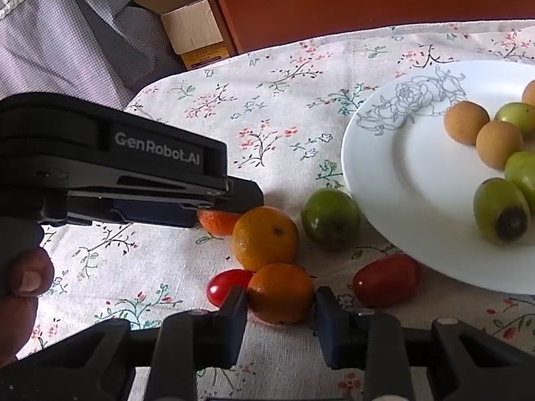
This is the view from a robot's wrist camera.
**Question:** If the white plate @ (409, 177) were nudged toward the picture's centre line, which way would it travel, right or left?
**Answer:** Left.

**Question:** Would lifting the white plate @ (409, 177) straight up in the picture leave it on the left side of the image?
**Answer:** No.

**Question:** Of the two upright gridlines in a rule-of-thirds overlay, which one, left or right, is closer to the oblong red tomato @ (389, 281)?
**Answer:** Right.

